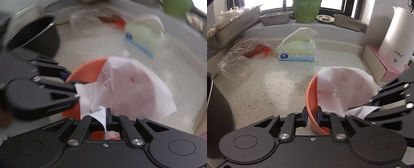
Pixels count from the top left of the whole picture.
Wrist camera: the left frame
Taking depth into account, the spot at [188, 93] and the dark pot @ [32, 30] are 59.2 cm apart.
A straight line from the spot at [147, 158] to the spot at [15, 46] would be 49.1 cm long.
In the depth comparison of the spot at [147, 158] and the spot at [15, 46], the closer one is the spot at [147, 158].
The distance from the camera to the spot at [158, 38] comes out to 26.4 cm.
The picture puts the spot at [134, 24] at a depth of 30.1 cm.
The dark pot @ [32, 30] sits 34.2 cm from the camera.
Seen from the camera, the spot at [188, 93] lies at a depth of 22.8 cm.
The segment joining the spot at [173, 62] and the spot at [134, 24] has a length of 17.1 cm.
